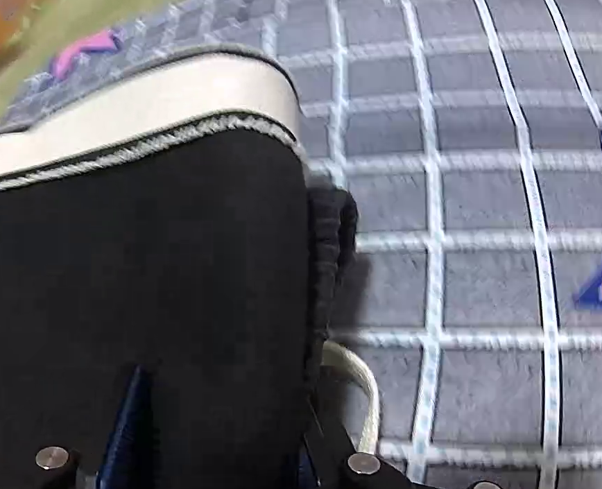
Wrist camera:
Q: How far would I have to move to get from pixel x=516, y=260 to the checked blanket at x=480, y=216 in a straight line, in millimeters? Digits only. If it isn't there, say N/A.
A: 23
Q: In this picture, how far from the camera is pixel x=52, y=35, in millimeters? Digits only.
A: 589
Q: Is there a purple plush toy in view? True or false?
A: False
